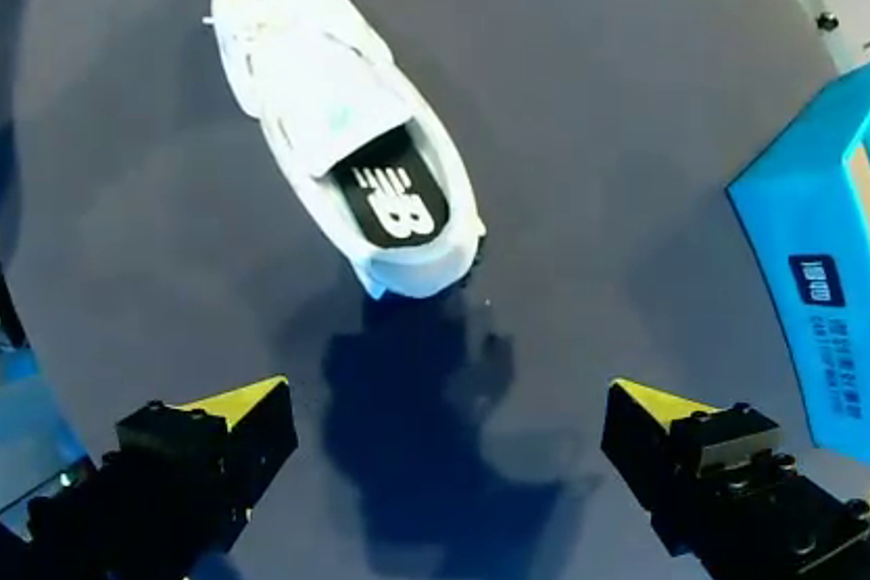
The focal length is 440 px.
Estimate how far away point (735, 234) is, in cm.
35.3
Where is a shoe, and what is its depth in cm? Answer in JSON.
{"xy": [351, 119], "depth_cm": 22.1}
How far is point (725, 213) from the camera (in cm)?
35.3
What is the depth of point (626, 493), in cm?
32.6
